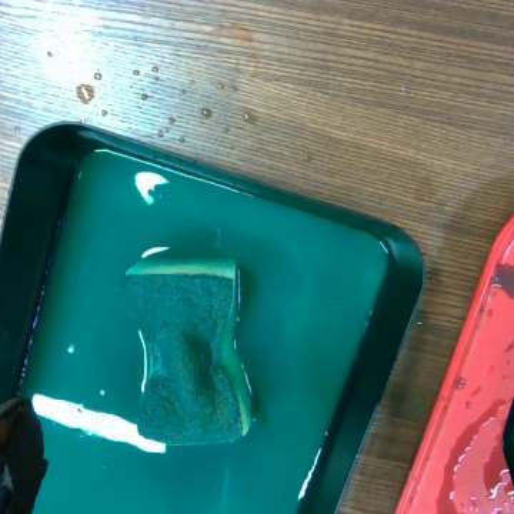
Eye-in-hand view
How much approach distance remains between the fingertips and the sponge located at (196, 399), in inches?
4.0 inches
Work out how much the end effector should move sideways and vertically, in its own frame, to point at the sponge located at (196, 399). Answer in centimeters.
3.9 centimeters to the left, then 8.9 centimeters down
